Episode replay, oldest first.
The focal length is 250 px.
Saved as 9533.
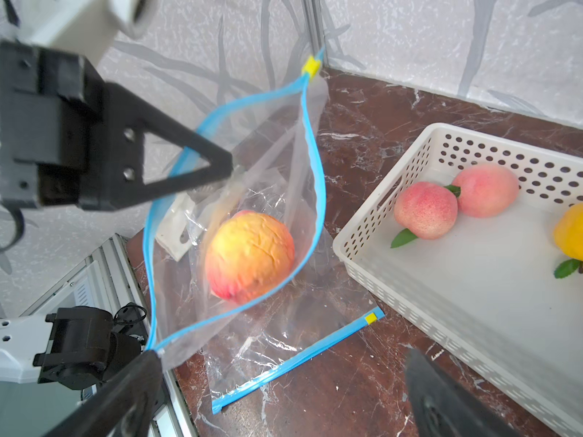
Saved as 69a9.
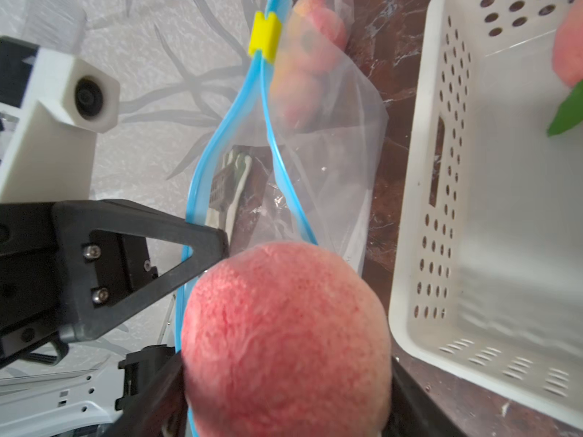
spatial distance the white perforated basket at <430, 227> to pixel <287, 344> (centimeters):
15.9
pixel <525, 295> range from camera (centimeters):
18.5
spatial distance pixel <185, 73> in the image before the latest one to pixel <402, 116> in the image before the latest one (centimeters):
48.2
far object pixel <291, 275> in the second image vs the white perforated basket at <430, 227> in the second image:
white perforated basket at <430, 227> in the second image
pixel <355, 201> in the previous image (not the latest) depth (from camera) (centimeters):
45.5
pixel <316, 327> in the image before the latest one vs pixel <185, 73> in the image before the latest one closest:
pixel <316, 327> in the image before the latest one
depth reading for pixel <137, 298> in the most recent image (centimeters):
12.1
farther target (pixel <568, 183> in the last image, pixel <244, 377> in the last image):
pixel <568, 183> in the last image
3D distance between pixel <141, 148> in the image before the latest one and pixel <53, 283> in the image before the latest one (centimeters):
66.2
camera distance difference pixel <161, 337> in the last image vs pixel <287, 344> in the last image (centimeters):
61.5
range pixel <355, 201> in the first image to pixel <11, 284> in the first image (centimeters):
75.5
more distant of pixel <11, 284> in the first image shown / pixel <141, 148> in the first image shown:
pixel <11, 284> in the first image shown
